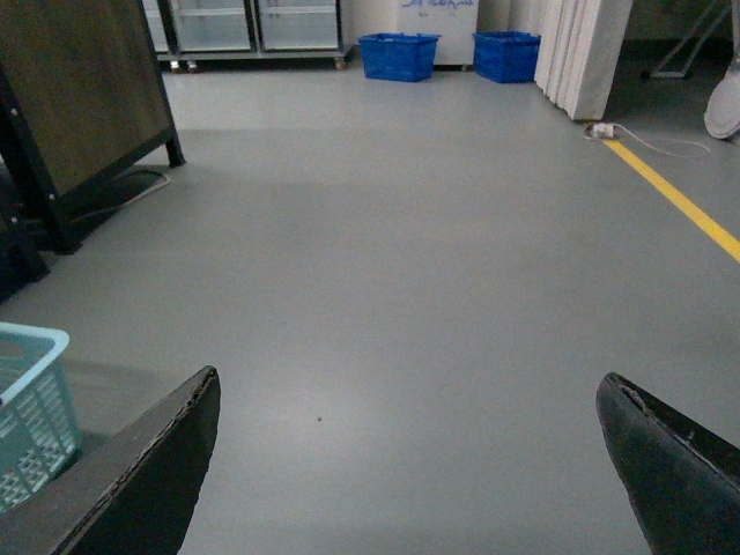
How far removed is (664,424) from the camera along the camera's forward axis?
3.13 inches

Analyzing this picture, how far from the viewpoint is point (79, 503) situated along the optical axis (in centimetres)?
6.2

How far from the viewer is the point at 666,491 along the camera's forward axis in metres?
0.08

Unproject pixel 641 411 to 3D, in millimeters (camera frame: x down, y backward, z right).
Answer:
(24, -85, 50)

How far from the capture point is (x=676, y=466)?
7.7cm

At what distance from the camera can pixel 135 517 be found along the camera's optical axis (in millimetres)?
69

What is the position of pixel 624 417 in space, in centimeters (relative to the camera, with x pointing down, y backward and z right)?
(2.6, -8.9, 5.0)

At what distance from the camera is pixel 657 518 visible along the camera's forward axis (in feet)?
0.27

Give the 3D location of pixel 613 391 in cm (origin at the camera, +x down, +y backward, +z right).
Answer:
(2.2, -9.4, 5.0)

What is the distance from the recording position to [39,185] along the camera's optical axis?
1124 mm

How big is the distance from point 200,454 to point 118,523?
0.074ft

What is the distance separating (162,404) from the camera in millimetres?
83

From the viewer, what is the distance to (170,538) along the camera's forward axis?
0.262 feet
